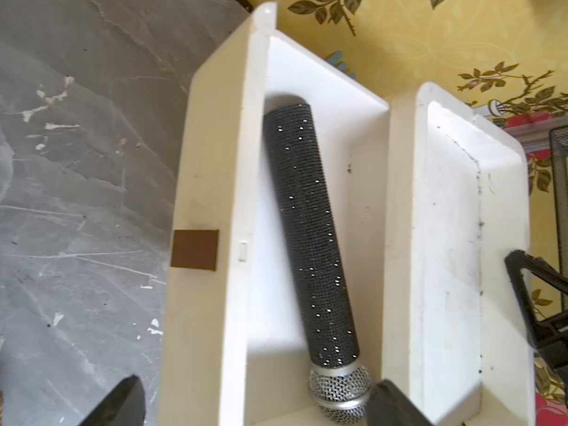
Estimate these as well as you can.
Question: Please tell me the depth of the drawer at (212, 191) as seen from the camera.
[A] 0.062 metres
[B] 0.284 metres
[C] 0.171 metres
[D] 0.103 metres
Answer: [C] 0.171 metres

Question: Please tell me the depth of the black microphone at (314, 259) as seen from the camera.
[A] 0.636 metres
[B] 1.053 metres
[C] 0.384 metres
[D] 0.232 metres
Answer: [D] 0.232 metres

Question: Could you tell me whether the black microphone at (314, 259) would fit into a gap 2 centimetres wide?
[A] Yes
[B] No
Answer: [B] No

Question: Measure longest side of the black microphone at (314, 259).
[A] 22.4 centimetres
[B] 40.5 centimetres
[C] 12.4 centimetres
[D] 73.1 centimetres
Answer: [A] 22.4 centimetres

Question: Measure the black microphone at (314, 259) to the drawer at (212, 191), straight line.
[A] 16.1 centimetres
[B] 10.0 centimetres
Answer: [B] 10.0 centimetres

